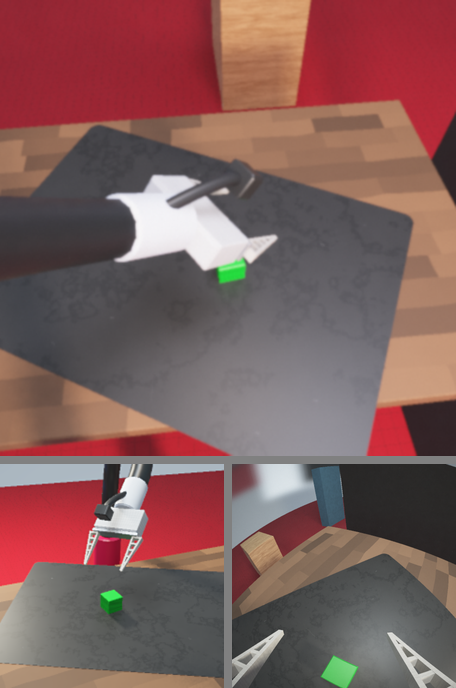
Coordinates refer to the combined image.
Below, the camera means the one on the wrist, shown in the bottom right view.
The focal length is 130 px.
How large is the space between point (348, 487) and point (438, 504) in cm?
37.6

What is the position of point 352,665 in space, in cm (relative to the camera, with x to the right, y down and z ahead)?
(0.9, 11.4, 13.2)

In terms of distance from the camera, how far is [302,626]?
0.215 metres

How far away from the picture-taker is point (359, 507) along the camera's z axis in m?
0.506

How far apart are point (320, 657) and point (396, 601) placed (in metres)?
0.174

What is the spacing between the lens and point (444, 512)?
29.8cm

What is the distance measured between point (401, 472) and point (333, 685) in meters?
0.588

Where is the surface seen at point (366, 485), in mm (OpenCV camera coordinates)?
(85, -365, 413)

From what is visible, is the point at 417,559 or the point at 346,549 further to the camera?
the point at 346,549

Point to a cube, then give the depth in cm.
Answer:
(339, 672), 12.7 cm

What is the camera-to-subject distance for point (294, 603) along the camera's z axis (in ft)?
0.830

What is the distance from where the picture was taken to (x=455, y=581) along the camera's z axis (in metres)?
0.233

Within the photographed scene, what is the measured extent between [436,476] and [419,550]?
272 millimetres

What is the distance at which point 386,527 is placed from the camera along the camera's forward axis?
1.624ft

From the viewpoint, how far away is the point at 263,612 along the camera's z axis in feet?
0.800

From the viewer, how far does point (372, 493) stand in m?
0.424

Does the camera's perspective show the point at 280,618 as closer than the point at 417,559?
Yes

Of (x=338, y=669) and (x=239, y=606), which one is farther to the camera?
(x=239, y=606)
